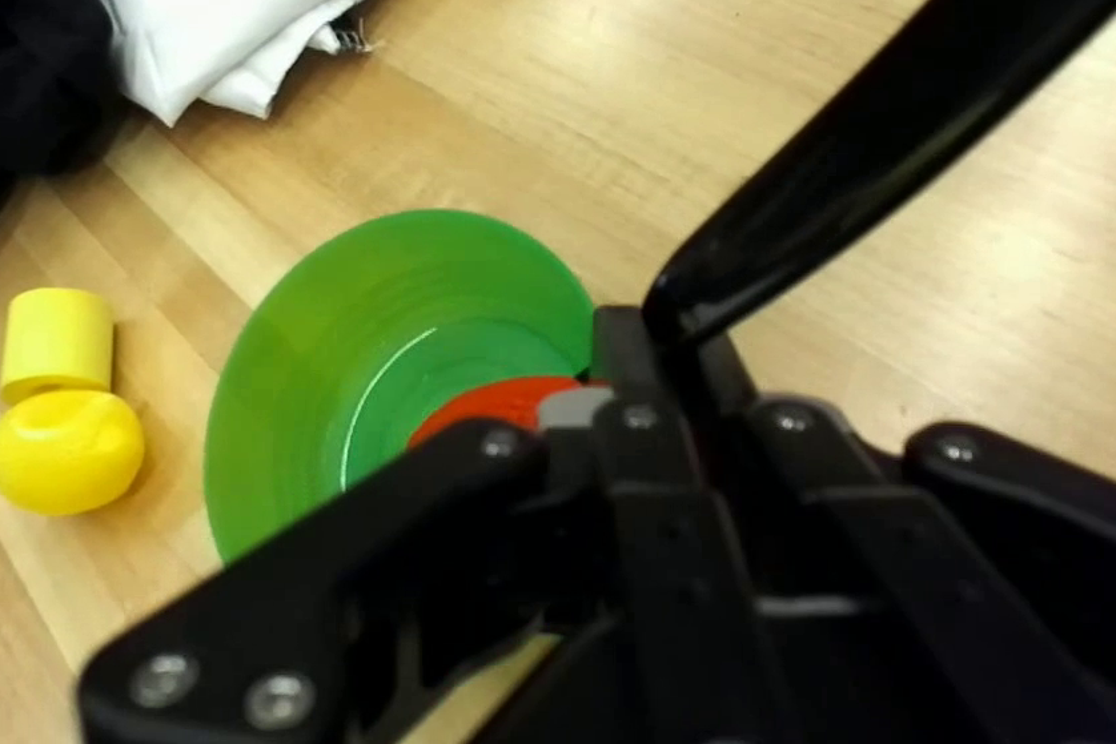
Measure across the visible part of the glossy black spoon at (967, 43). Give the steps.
True span ~ 1.4 cm
Opposite edges: (926, 2), (1024, 100)
Span in pixels = sqrt((1024 - 926)**2 + (100 - 2)**2) = 139 px
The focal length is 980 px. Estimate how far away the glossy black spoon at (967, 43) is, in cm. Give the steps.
Distance = focal length * true span / span in pixels = 980 * 1.4 / 139 = 9.9 cm
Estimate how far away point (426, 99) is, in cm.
36.2
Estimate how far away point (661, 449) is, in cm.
11.9
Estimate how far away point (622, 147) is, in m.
0.314
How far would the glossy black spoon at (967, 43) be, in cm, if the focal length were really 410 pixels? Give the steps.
Distance = focal length * true span / span in pixels = 410 * 1.4 / 139 = 4.1 cm
